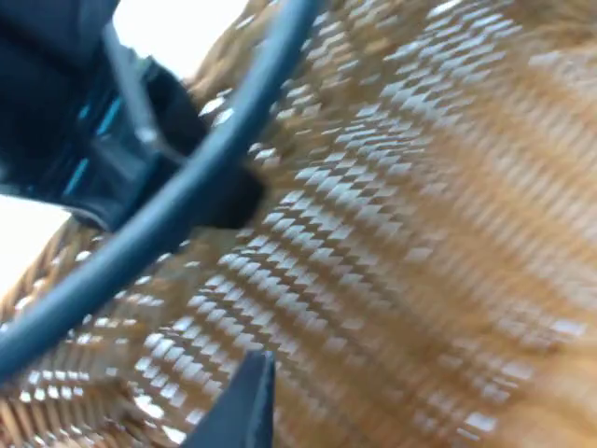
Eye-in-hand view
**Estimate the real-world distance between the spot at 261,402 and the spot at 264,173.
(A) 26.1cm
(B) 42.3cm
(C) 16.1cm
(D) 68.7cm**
C

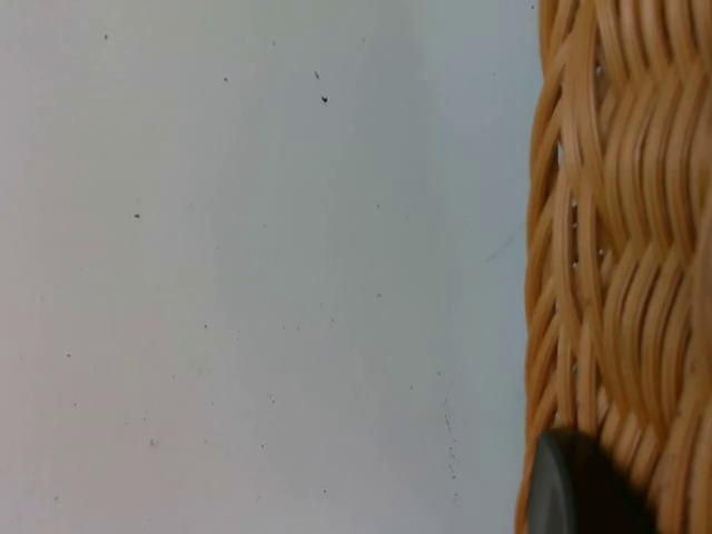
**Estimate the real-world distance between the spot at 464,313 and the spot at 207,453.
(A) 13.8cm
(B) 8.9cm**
A

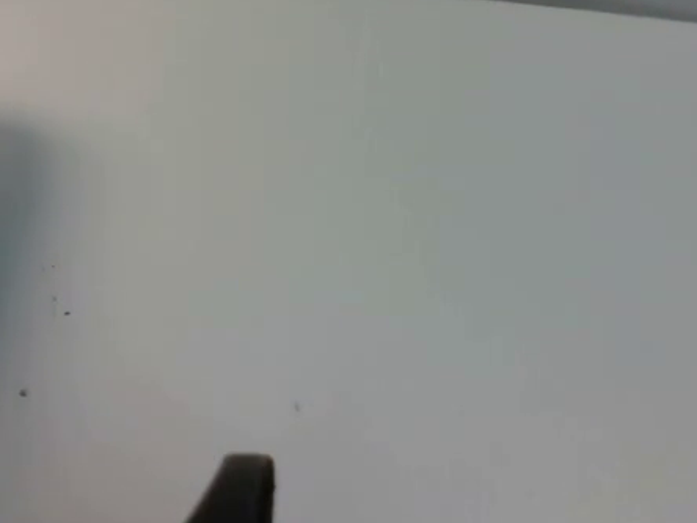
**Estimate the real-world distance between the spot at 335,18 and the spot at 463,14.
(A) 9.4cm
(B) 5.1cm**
A

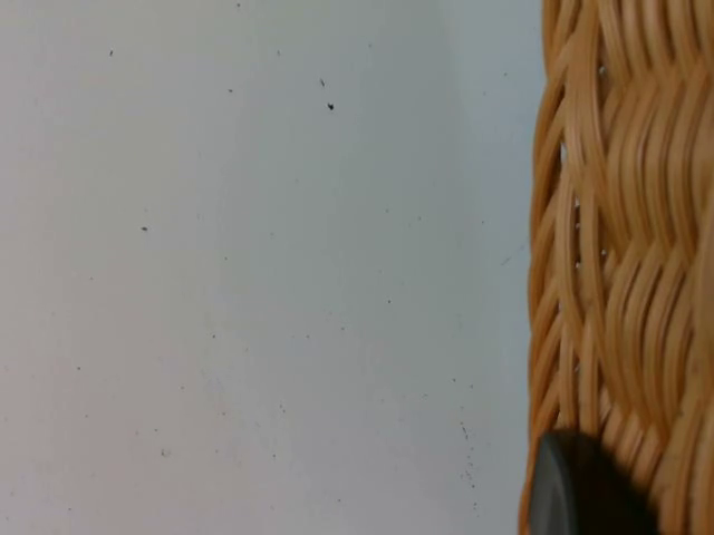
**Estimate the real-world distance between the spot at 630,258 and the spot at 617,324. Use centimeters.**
1.1cm

